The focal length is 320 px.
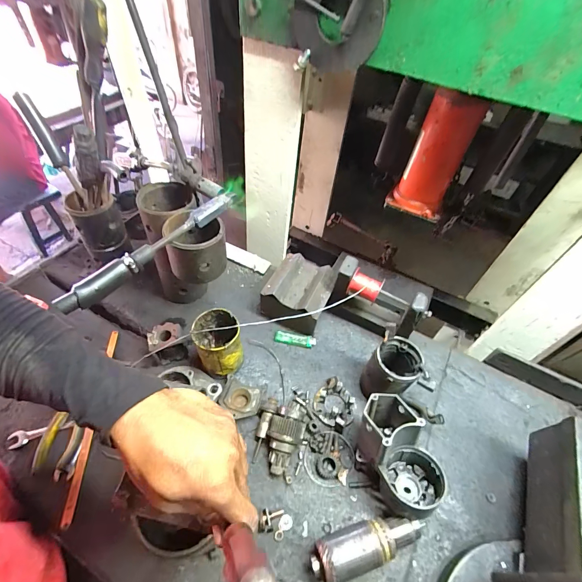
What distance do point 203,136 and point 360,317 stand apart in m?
2.13

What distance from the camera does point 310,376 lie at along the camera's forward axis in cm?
58.5

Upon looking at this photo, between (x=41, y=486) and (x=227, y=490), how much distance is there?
384mm

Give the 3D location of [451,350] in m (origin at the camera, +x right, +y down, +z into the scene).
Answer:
(0.325, 0.121, 0.644)

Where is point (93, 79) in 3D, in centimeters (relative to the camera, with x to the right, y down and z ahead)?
(-30.5, -32.5, 49.0)

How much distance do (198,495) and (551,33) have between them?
0.61m

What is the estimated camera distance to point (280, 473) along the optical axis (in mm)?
469

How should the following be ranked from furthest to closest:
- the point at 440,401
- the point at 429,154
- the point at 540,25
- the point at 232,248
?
the point at 232,248 → the point at 429,154 → the point at 440,401 → the point at 540,25

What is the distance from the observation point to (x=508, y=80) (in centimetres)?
42.3

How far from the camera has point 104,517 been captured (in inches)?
17.40

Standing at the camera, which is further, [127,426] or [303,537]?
[303,537]

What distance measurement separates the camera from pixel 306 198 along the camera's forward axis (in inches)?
44.06

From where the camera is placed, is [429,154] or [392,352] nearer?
[392,352]

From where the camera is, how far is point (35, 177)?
6.089ft

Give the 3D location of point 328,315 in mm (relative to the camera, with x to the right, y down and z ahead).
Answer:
(79, 51, 667)

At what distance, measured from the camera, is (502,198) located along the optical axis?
2370 millimetres

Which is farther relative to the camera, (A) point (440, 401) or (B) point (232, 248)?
(B) point (232, 248)

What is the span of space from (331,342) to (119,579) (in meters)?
0.46

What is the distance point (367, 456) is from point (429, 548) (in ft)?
0.46

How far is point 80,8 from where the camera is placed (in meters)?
0.43

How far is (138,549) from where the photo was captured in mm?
420

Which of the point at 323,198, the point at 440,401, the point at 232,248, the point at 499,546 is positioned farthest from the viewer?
the point at 323,198

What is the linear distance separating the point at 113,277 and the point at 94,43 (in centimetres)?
34.8
